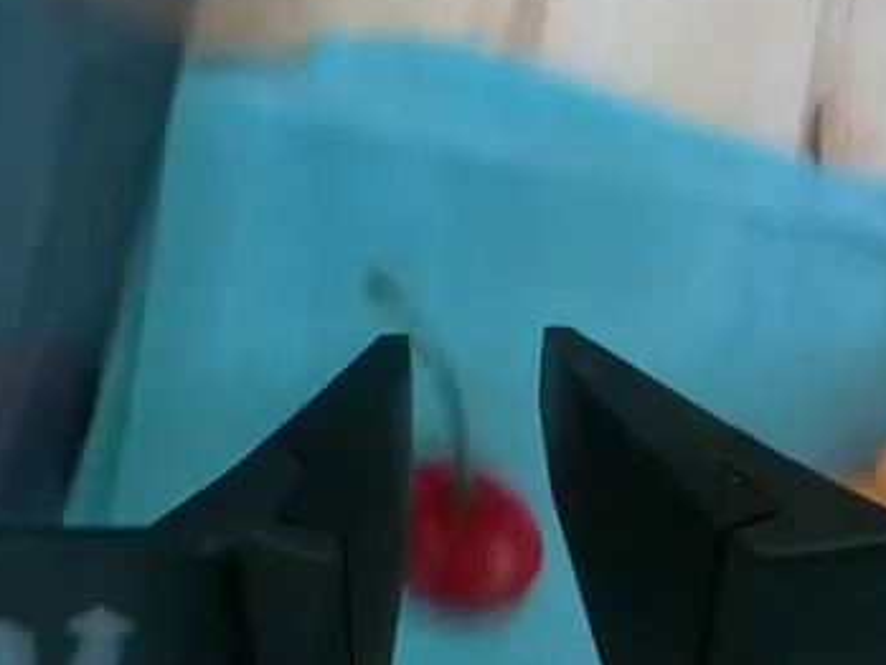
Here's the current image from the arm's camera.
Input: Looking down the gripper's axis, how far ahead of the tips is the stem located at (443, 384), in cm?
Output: 1.1 cm or so.
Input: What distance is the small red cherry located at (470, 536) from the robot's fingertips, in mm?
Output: The small red cherry located at (470, 536) is 24 mm away.
